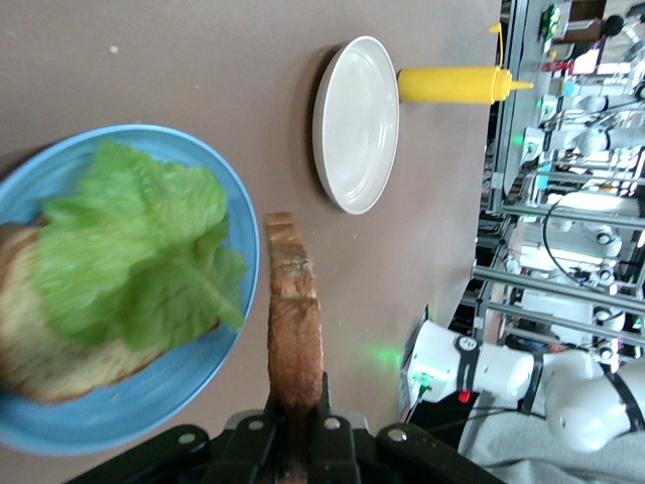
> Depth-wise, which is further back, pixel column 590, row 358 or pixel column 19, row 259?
Pixel column 590, row 358
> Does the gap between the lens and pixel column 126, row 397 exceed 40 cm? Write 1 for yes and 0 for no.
0
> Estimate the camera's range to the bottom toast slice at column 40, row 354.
19.7 cm
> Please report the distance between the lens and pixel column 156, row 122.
25.8 cm
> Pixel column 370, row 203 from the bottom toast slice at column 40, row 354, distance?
39.2 cm
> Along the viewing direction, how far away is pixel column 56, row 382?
20.7 cm
